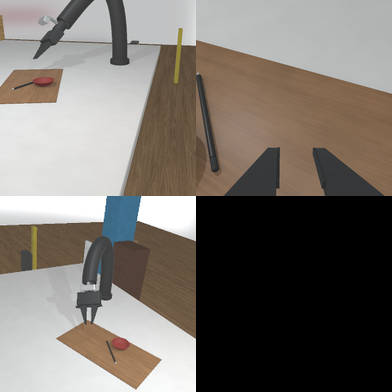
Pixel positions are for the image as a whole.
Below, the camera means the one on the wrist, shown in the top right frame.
the surface at (x=272, y=73) rearward offset from the surface at (x=304, y=113) - 4.1cm
distance camera to the pen @ (x=207, y=125) - 24.1cm
farther from camera (the surface at (x=251, y=48) vs the surface at (x=336, y=144)) - the surface at (x=251, y=48)
camera range to the surface at (x=260, y=124) - 23.6cm
the surface at (x=245, y=66) distance from the pen @ (x=207, y=125) - 9.0cm
est. distance the surface at (x=260, y=124) to the surface at (x=251, y=48) - 12.3cm
